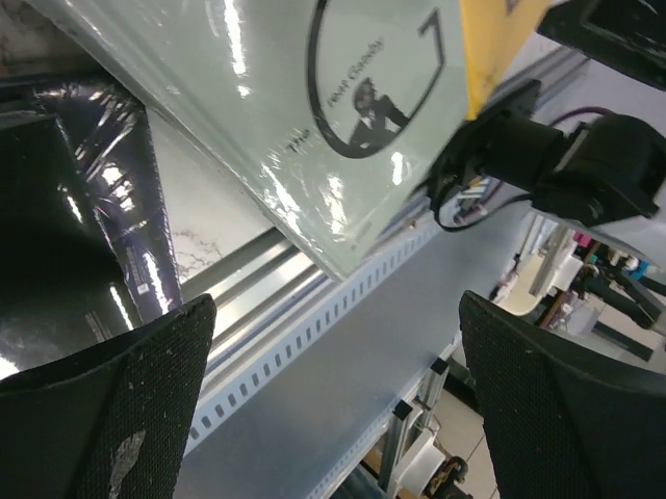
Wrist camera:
Taking depth into account, the spot at pixel (x=639, y=268) and the spot at pixel (x=88, y=320) are 137.8 cm apart.
Seen from the camera, of the spot at pixel (x=386, y=63) and the spot at pixel (x=639, y=268) the further one is the spot at pixel (x=639, y=268).
From the spot at pixel (x=479, y=474) to the spot at pixel (x=585, y=171) it is 310.3 cm.
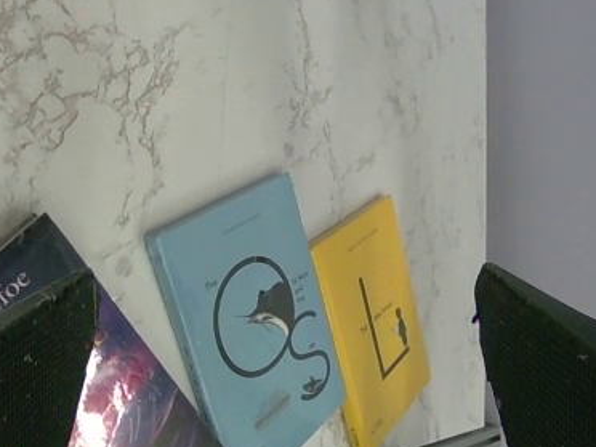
Taking depth into account, the spot at pixel (x=95, y=367) and the spot at pixel (x=79, y=112) are 15.3 cm apart.
Seen from the camera, of the spot at pixel (x=23, y=29) and the spot at pixel (x=465, y=404) the further one is the spot at pixel (x=465, y=404).
From the spot at pixel (x=571, y=268) to the spot at pixel (x=207, y=172) it is 58.2 cm.
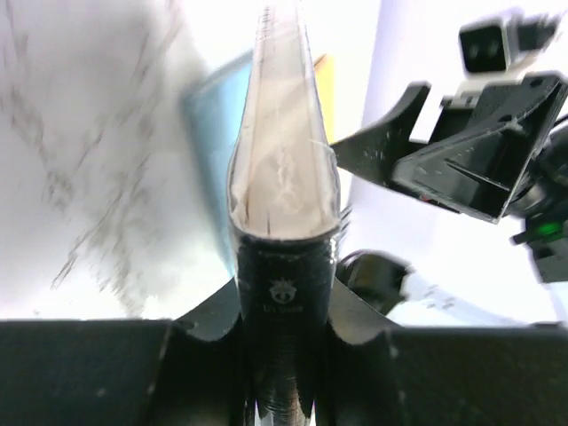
Taking depth into account, the spot at pixel (x=443, y=28) and the spot at pixel (x=153, y=252) are 70.7 cm apart.
Seen from the camera, of the spot at pixel (x=469, y=225) and the spot at pixel (x=298, y=66) the further one is the spot at pixel (x=469, y=225).
From the spot at pixel (x=151, y=122) to the spot at pixel (x=298, y=66) it is 14.5 cm.
